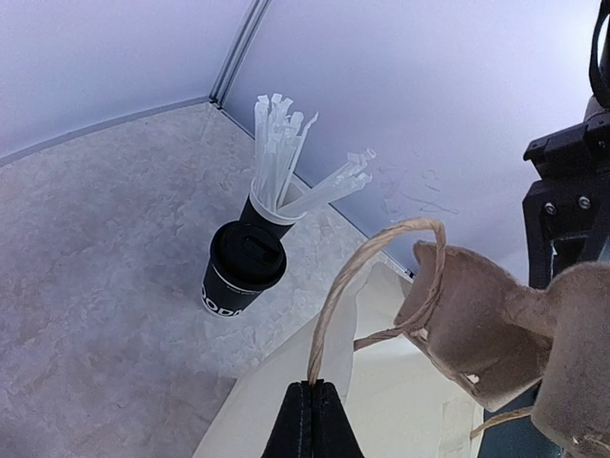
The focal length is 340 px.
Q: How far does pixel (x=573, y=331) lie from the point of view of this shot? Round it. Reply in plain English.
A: The camera sees pixel (x=573, y=331) at a depth of 7 centimetres.
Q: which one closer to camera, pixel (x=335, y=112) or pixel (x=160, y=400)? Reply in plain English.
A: Between pixel (x=335, y=112) and pixel (x=160, y=400), the lens is nearest to pixel (x=160, y=400).
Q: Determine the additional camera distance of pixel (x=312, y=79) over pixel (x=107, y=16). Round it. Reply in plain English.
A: The offset in depth of pixel (x=312, y=79) relative to pixel (x=107, y=16) is 30 centimetres.
